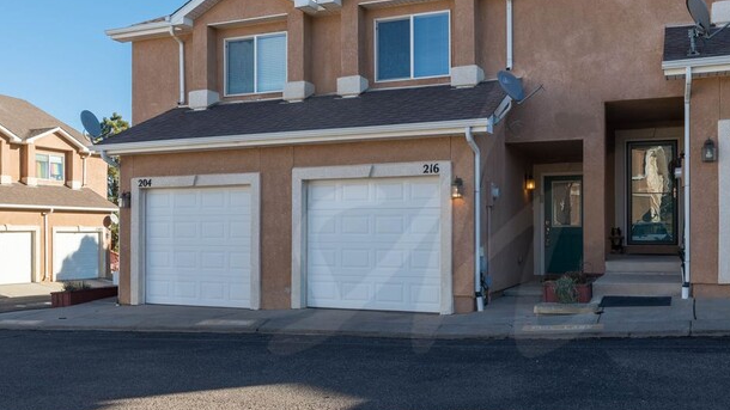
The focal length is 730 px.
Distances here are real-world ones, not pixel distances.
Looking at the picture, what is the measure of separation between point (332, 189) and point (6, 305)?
1097 cm

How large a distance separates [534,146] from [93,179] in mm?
26655

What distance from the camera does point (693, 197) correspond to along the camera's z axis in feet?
36.6

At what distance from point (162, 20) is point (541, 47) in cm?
886

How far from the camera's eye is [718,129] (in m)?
11.0

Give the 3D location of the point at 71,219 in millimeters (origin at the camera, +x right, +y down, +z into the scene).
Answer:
(-12225, 638, 32196)

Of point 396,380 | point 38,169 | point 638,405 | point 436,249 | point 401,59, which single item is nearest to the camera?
point 638,405

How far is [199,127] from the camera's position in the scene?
15457mm

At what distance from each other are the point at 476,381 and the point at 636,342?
2.70 metres

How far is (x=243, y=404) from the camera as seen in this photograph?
22.8 ft

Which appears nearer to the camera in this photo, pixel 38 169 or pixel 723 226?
pixel 723 226

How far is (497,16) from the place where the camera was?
1458 cm

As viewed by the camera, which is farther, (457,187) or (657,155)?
(657,155)

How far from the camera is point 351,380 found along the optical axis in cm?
770

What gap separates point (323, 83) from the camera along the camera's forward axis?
636 inches

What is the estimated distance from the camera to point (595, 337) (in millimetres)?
9318

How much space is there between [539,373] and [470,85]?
807 cm

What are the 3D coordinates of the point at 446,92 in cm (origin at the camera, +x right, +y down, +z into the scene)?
(163, -219, 1432)

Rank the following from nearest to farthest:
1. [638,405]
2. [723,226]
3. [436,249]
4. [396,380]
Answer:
[638,405], [396,380], [723,226], [436,249]

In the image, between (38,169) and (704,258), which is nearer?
(704,258)

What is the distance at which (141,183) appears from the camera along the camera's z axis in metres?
15.8

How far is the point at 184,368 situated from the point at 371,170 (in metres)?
5.59

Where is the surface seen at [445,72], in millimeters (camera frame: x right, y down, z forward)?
(1681, -2699, 14953)
